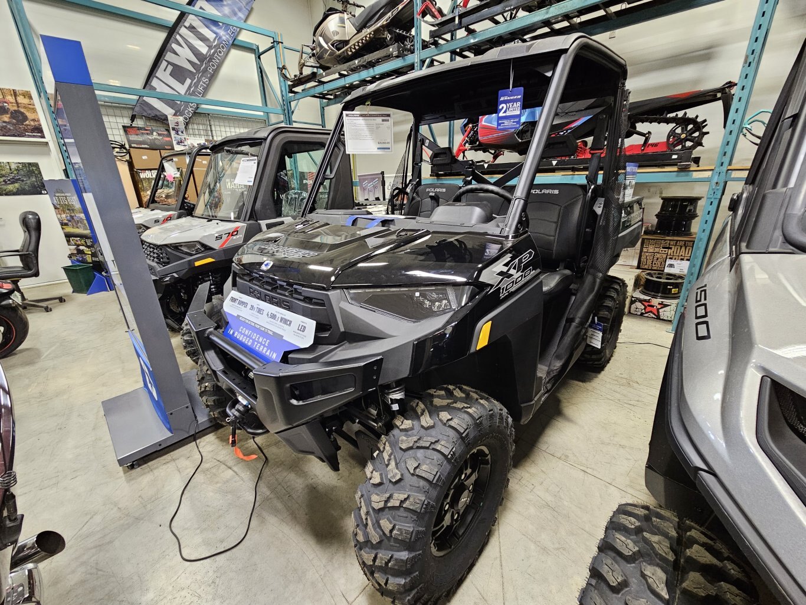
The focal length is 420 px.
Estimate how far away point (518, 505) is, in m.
1.945
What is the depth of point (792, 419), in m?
0.889
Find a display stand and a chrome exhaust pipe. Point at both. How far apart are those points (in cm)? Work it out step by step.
Display stand: at (125, 271), depth ≈ 203.2 cm
Chrome exhaust pipe: at (37, 549), depth ≈ 127.7 cm
Offset across the image ≈ 93.2 cm
Depth offset = 203.2 − 127.7 = 75.5 cm
Total distance = √(offset across the image² + depth offset²) = √(93.2² + 75.5²) = 119.9 cm
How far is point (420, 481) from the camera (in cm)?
135.9
